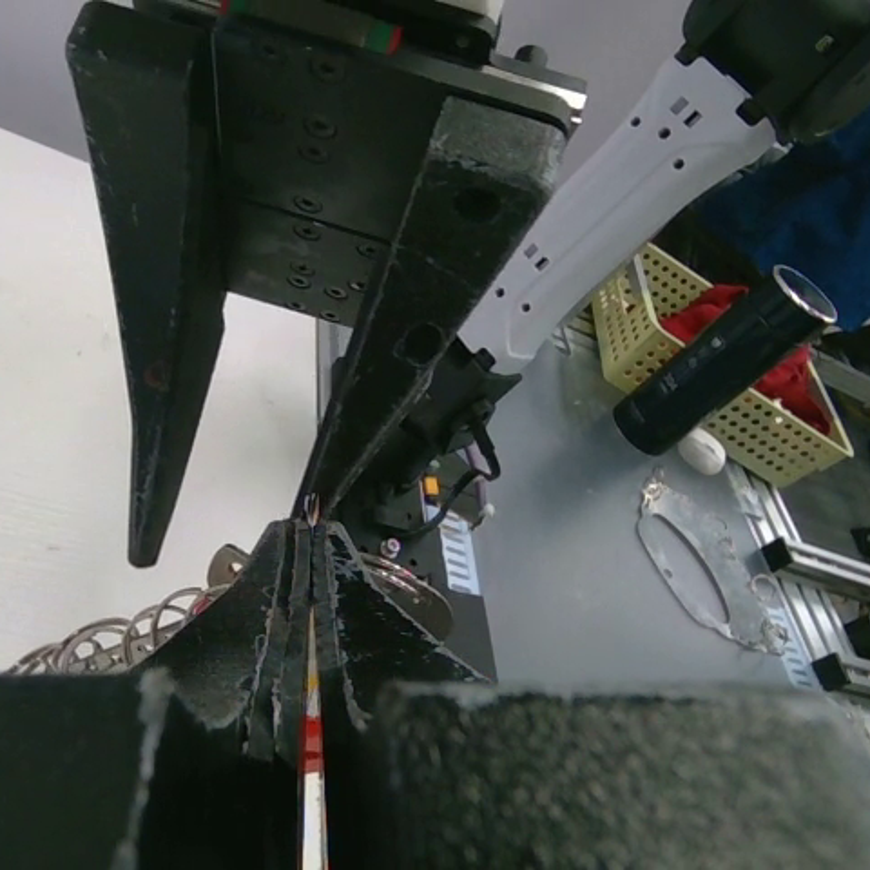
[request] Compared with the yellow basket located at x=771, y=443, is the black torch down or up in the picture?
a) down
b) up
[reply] b
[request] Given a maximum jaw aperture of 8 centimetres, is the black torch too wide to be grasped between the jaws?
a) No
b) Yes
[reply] a
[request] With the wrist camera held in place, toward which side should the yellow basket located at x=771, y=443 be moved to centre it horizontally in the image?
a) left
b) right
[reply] a
